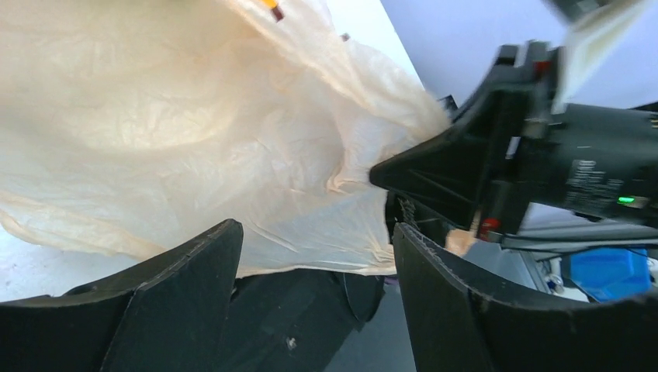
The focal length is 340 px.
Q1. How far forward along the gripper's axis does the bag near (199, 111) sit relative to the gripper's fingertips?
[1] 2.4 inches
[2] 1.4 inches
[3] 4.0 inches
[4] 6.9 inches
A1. [4]

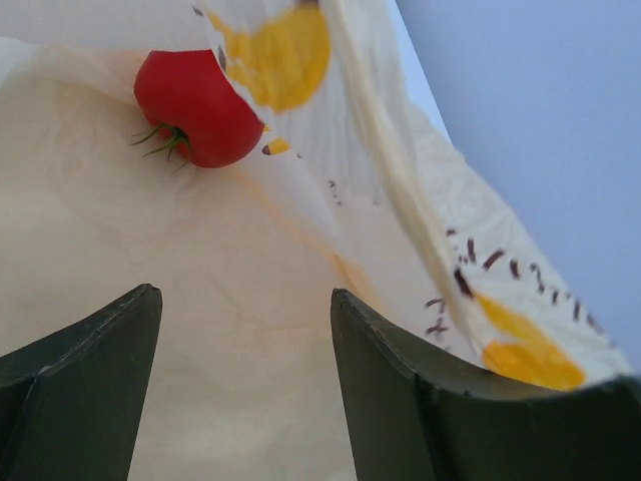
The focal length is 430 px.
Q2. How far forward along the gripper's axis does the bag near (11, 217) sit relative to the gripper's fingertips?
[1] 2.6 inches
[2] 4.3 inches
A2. [1]

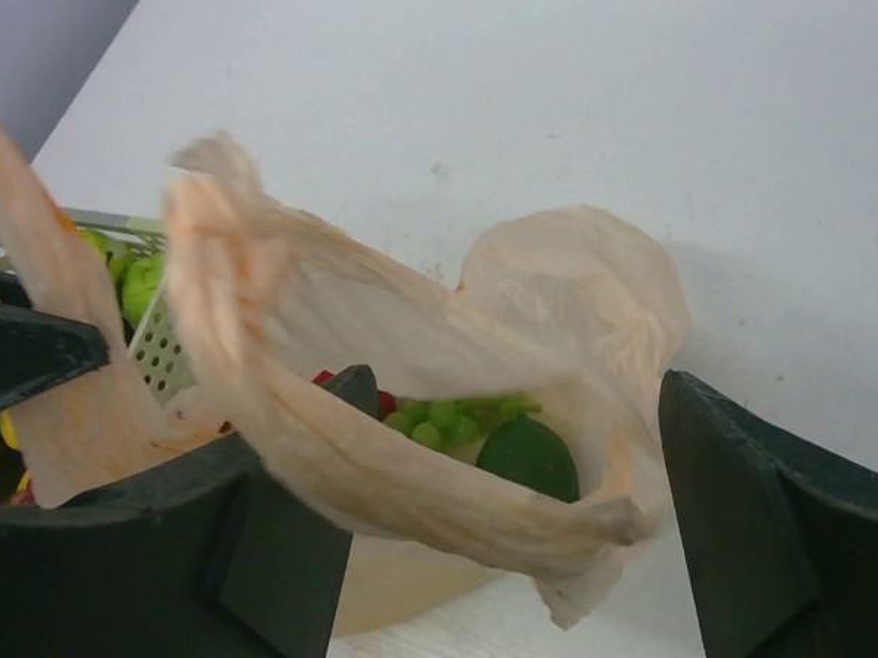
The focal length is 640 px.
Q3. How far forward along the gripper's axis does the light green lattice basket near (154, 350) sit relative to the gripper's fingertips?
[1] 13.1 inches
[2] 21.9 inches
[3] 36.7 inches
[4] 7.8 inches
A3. [4]

